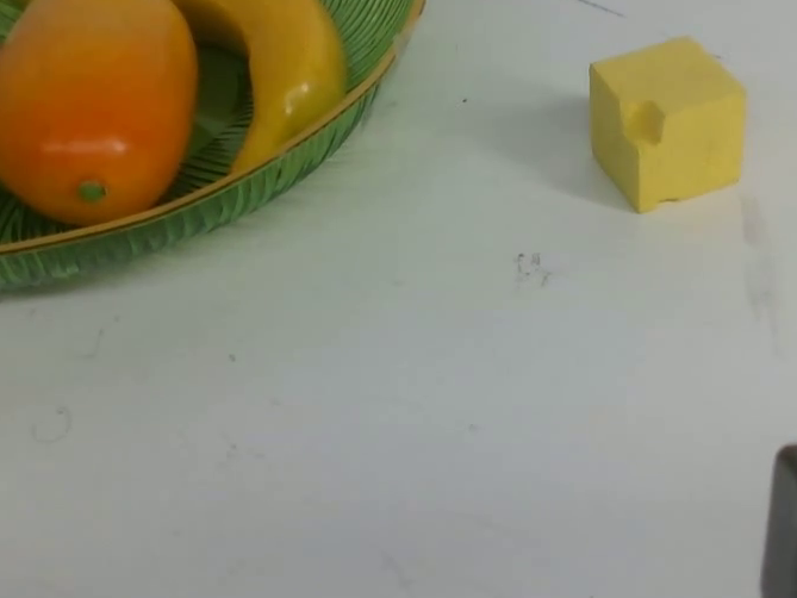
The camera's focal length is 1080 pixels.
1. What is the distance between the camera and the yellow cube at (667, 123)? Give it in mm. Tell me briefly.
The camera sees the yellow cube at (667, 123) at a depth of 307 mm.
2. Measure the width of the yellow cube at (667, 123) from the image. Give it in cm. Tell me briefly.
Edge to edge, the yellow cube at (667, 123) spans 5.1 cm.
